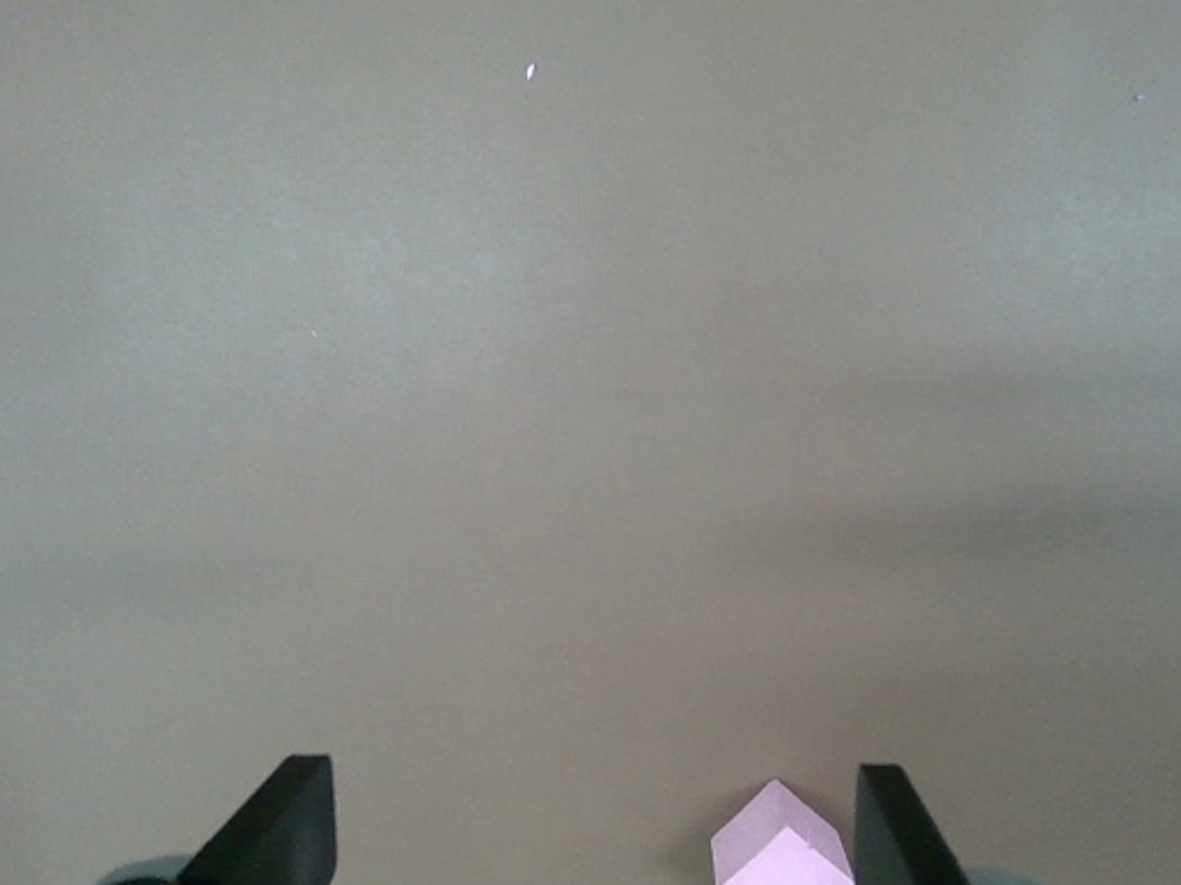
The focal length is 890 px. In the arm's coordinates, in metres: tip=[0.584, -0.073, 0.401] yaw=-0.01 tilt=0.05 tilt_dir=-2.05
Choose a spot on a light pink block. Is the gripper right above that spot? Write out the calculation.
Light pink block: pixel (785, 872)
Going straight down, the gripper lands at: (651, 487)
Offset right in the picture ≈ 0.079 m
Offset up in the picture ≈ -0.234 m
Picture right, in the arm's axes = (cos(yaw), sin(yaw)) = (cos(-0.01), sin(-0.01)) = (1.000, -0.010)
Picture up, in the arm's axes = (-sin(yaw), cos(yaw)) = (0.010, 1.000)
Move = offset right × picture right + offset up × picture up = 0.079 × (1.000, -0.010) + (-0.234) × (0.010, 1.000) = (0.077, -0.235) m
New position = tip + move = (0.584, -0.073) + (0.077, -0.235) = (0.661, -0.308) m
Length of the move = √(0.077² + (-0.235)²) = 0.247 m
Lined up (within 0.02 m)? 0.247 ≥ 0.02, so no
